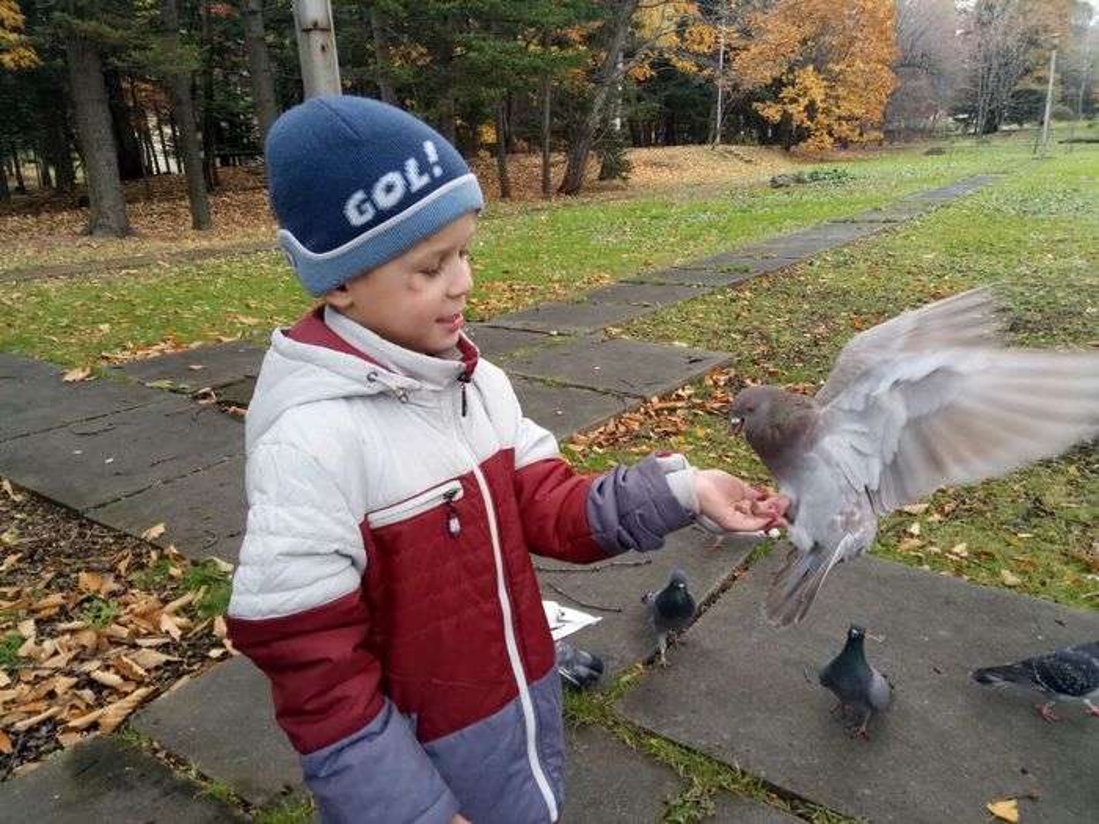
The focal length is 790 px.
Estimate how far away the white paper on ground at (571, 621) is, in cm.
300.0
